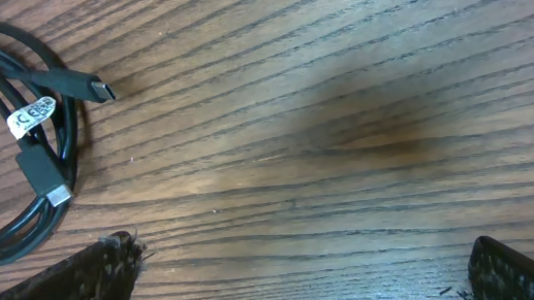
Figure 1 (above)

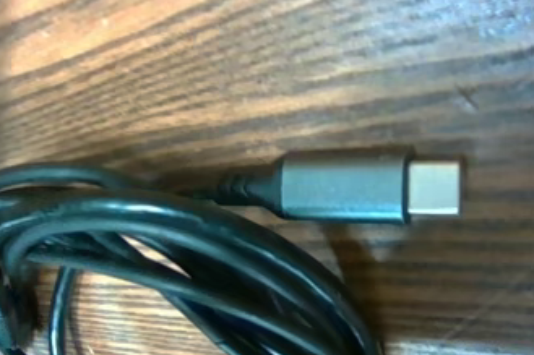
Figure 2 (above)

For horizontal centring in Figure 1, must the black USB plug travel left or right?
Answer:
right
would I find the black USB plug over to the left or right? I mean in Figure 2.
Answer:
right
